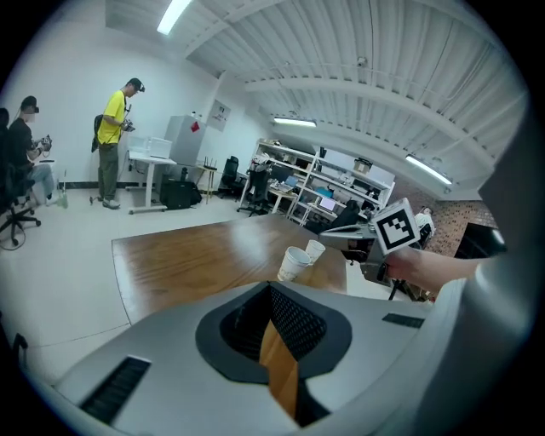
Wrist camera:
the spot at (227, 192) rearward offset from the spot at (387, 230) (m)	3.52
sensor-to-spot at (230, 138) distance (m)	2.89
which nearer the spot at (272, 115) or the spot at (184, 107)	spot at (184, 107)
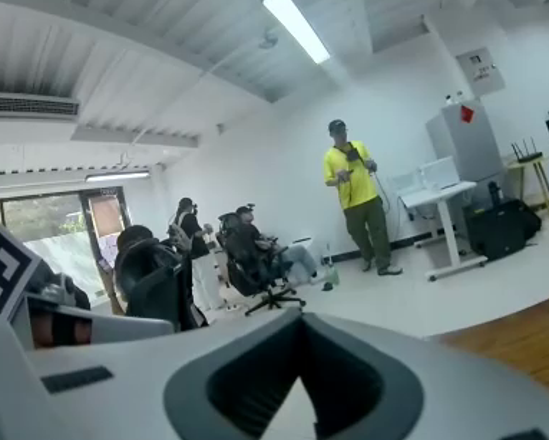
sensor-to-spot at (350, 268) distance (m)	2.74
which nearer the spot at (291, 30) or the spot at (334, 270)	spot at (291, 30)
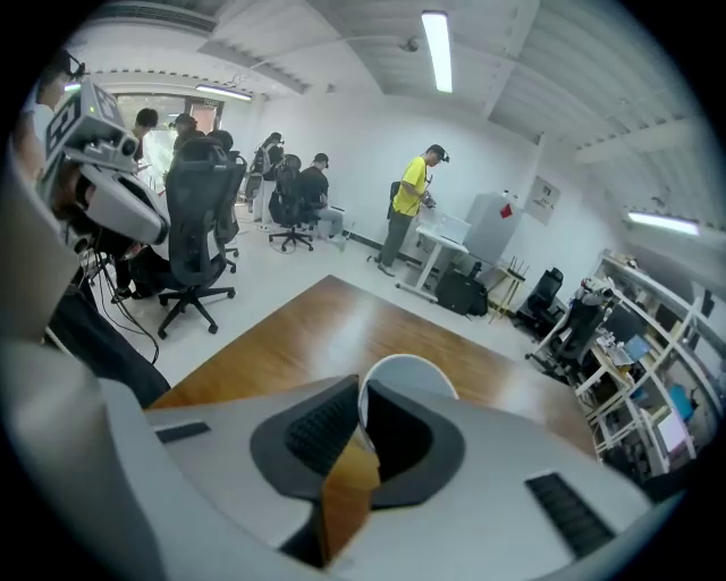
sensor-to-spot at (507, 194) distance (m)	1.66
which nearer the spot at (459, 333) or the spot at (518, 286)	spot at (459, 333)
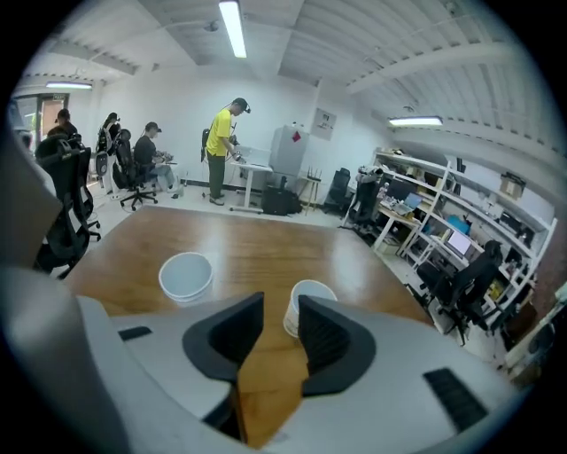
sensor-to-spot at (262, 103) distance (m)	2.10
which nearer the spot at (346, 246) or the spot at (379, 246)	spot at (346, 246)
